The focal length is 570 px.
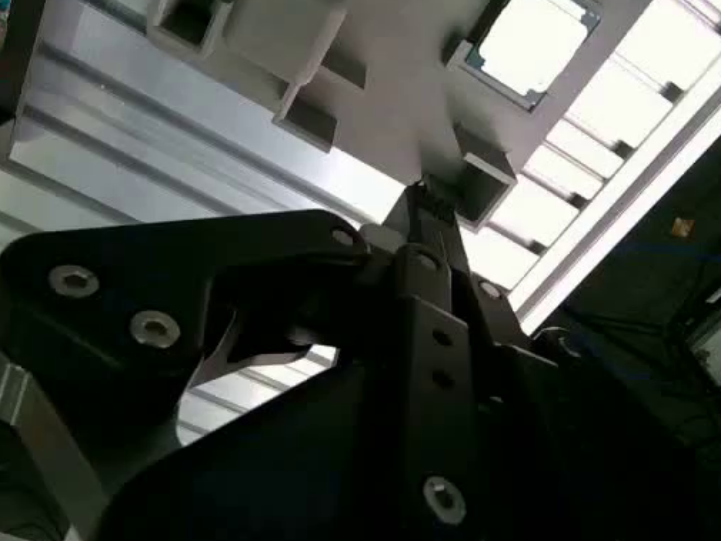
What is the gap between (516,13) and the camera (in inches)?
10.56

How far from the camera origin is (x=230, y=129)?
1.065 feet

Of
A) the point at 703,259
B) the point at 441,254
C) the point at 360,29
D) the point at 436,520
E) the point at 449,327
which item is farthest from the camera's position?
the point at 703,259

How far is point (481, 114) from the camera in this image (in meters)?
0.312

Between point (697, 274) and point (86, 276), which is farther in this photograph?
point (697, 274)

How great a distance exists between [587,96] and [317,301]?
255 mm

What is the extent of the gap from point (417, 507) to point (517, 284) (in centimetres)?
33.3

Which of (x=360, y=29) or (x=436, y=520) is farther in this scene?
(x=360, y=29)

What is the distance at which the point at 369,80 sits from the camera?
0.302m

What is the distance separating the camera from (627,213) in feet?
1.136

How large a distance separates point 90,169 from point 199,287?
0.293 meters

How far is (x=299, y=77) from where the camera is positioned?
0.555 ft

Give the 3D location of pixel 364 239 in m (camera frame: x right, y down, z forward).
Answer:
(0.001, -0.007, 0.127)

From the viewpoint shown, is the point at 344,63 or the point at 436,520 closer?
the point at 436,520

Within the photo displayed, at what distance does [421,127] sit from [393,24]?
57mm

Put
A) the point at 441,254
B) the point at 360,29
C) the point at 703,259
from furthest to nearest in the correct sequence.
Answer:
1. the point at 703,259
2. the point at 360,29
3. the point at 441,254

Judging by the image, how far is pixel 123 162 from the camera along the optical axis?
1.108 feet

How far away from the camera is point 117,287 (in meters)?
0.082

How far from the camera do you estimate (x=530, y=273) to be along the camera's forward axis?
37.4cm

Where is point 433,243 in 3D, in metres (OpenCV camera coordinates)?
(0.018, -0.007, 0.142)

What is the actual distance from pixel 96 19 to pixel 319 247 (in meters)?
0.255

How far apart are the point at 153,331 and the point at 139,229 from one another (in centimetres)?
2.4

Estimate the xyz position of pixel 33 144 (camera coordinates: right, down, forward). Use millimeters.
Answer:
(-192, -74, 333)
